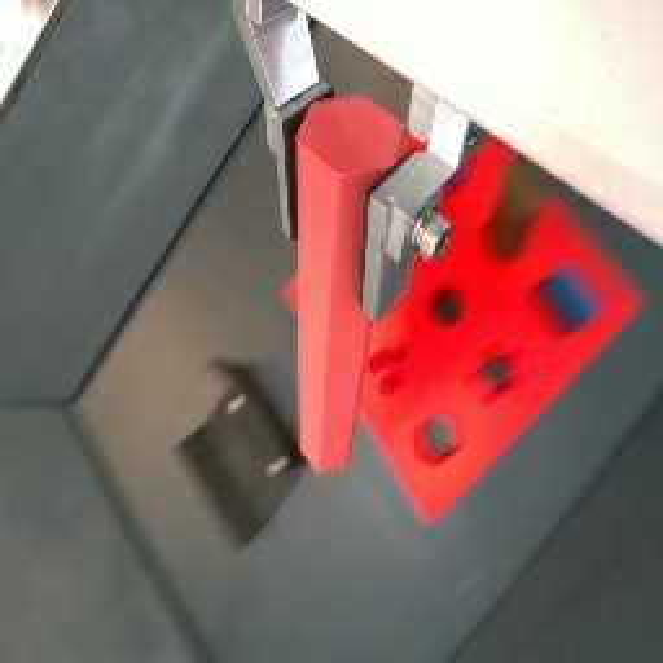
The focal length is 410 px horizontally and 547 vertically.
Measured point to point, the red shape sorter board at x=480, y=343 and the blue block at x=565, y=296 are 8.1 centimeters apart.
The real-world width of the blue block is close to 3.5 centimeters.
